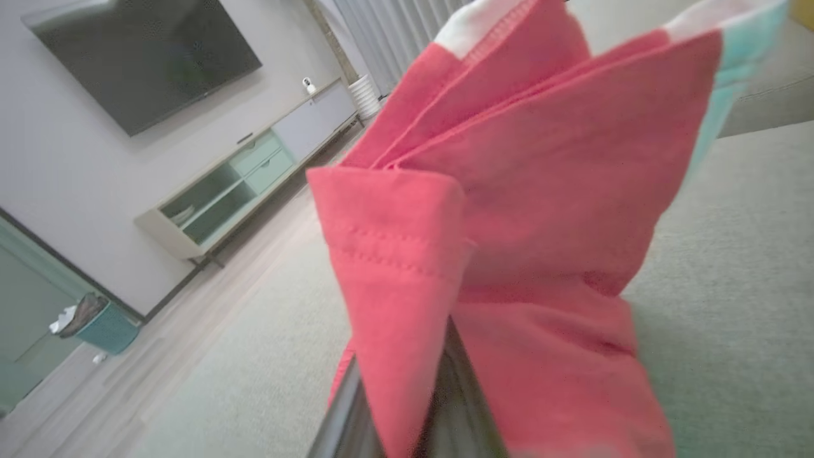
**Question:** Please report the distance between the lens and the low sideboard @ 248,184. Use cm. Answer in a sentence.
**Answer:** In this image, the depth of the low sideboard @ 248,184 is roughly 213.3 centimeters.

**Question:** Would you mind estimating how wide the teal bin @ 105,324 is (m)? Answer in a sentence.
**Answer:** The physical width of the teal bin @ 105,324 comes out to 0.256 meters.

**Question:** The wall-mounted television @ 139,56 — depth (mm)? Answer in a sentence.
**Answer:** The wall-mounted television @ 139,56 appears at a camera distance of 1888 millimeters.

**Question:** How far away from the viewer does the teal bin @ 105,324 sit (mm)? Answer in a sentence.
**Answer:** Looking through the camera, the teal bin @ 105,324 is about 1680 millimeters away.

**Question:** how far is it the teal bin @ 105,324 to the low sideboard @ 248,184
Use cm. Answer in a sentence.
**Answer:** Going straight from the teal bin @ 105,324 to the low sideboard @ 248,184 covers 114.7 centimeters.

